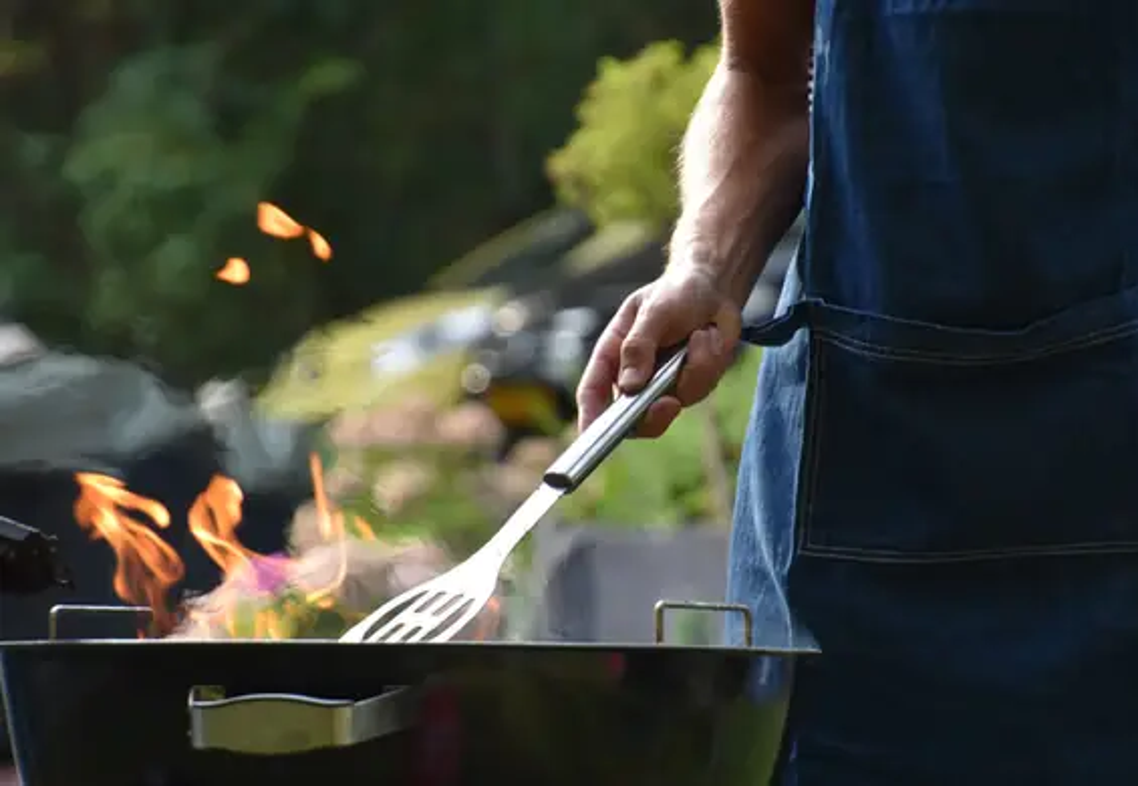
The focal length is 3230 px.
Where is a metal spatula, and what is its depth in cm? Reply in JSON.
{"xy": [490, 559], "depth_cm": 229.9}
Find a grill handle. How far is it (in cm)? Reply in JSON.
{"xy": [295, 720], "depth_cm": 204.7}
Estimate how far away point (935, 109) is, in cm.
241.7
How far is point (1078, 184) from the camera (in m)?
2.40
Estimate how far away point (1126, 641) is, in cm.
237.1
